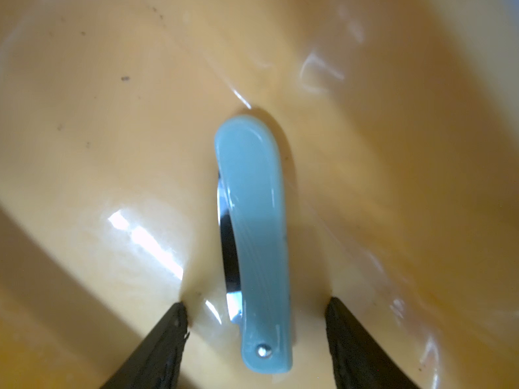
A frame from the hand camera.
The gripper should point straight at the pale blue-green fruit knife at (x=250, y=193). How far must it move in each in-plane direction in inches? Left 0.1 inches; up 2.0 inches
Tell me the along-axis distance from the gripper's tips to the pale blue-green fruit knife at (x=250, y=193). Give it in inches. 0.3 inches
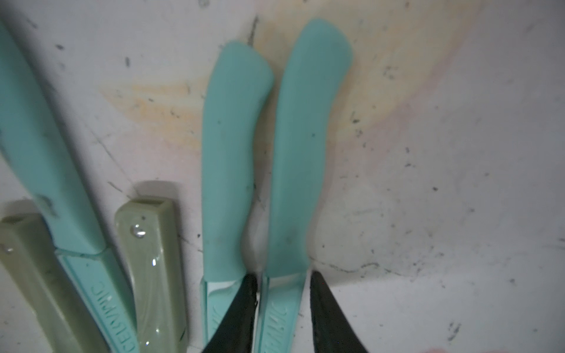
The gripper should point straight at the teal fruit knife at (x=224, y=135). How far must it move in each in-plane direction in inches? Left 0.7 inches; up 2.7 inches
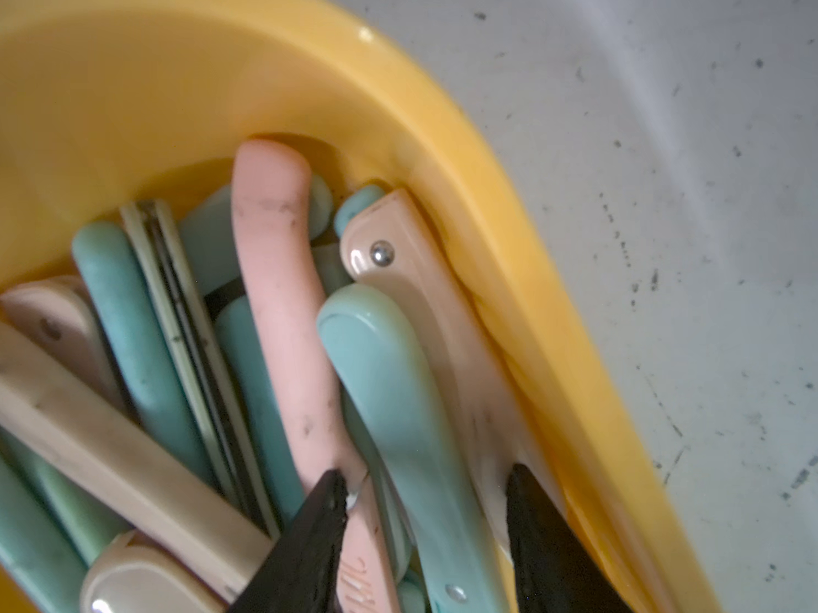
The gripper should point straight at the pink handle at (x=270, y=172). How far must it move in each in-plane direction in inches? Left 1.3 inches; up 2.8 inches
